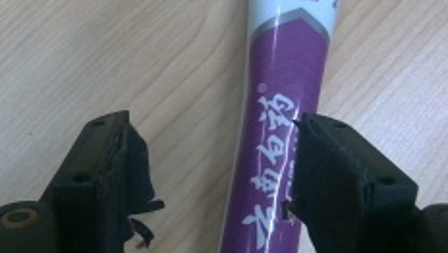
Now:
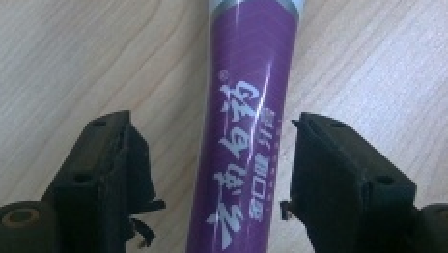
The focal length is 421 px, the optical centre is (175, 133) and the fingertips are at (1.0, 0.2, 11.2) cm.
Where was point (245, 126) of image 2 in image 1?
[281, 134]
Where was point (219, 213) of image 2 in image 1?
[255, 215]
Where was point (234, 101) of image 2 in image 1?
[271, 111]
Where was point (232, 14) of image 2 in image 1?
[271, 35]
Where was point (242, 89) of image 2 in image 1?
[279, 101]
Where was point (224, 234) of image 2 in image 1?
[259, 235]
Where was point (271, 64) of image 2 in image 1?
[305, 80]
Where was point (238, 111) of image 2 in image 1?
[275, 120]
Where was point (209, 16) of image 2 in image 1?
[248, 37]
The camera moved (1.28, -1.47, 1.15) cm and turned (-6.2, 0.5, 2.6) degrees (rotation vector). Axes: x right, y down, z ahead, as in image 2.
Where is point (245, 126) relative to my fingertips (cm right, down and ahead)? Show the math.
Same point in image 1: (281, 134)
Lens distortion: small
Corrected for the turn = (281, 134) rotated by (6.2, -0.5, -2.6) degrees = (277, 84)
Shift in y = 84 − 126 = -42 px
Pixels from centre = 84 − 133 = -49 px
Depth = (focal length × move down − pixels from centre × move ahead) ÷ shift = (421 × (-1.47) − (-49) × 1.15) ÷ (-42) = (-618.87 − (-56.35)) ÷ (-42) = -562.52 ÷ (-42) = 13.4 cm
Right of the camera = (x − centre x) × depth ÷ focal length = (245 − 175) × 13.4 ÷ 421 = 2.2 cm
Down from the camera = (y − centre y) × depth ÷ focal length = (126 − 133) × 13.4 ÷ 421 = -0.2 cm
From the fingertips = (right, down, depth) − fingertips = (2.2, -0.2, 13.4) − (1.0, 0.2, 11.2) = (1.2, -0.4, 2.2) cm
If I closed now, would that point be between the fingertips? no
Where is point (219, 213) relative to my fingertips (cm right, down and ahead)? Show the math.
Same point in image 1: (255, 215)
Lens distortion: small
Corrected for the turn = (255, 215) rotated by (6.2, -0.5, -2.6) degrees = (253, 165)
Shift in y = 165 − 213 = -48 px
Pixels from centre = 165 − 133 = 32 px
Depth = (focal length × move down − pixels from centre × move ahead) ÷ shift = (421 × (-1.47) − 32 × 1.15) ÷ (-48) = (-618.87 − 36.8) ÷ (-48) = -655.67 ÷ (-48) = 13.7 cm
Right of the camera = (x − centre x) × depth ÷ focal length = (219 − 175) × 13.7 ÷ 421 = 1.4 cm
Down from the camera = (y − centre y) × depth ÷ focal length = (213 − 133) × 13.7 ÷ 421 = 2.6 cm
From the fingertips = (right, down, depth) − fingertips = (1.4, 2.6, 13.7) − (1.0, 0.2, 11.2) = (0.4, 2.4, 2.5) cm
If I closed now, would that point be between the fingertips? no
